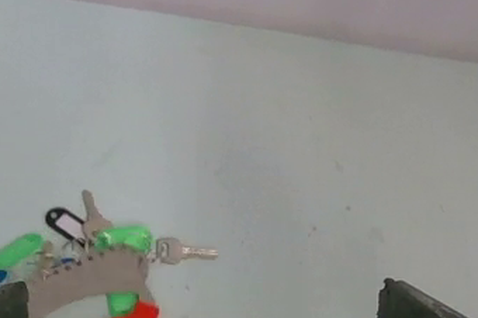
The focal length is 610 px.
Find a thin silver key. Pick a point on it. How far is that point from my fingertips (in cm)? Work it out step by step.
Where the fingertips would meet: pixel (204, 299), depth: about 14.9 cm
Thin silver key: pixel (170, 252), depth: about 51.3 cm
Forward = object depth - fingertip depth = 51.3 - 14.9 = 36.4 cm
Right of the fingertips: about -3.2 cm
Down from the fingertips: about 0.7 cm
Total distance = sqrt(forward^2 + right^2 + down^2) = sqrt(36.4^2 + (-3.2)^2 + 0.7^2) = 36.5 cm
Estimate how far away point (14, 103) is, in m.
0.56
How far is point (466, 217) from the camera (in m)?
0.61
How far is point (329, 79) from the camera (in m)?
0.68
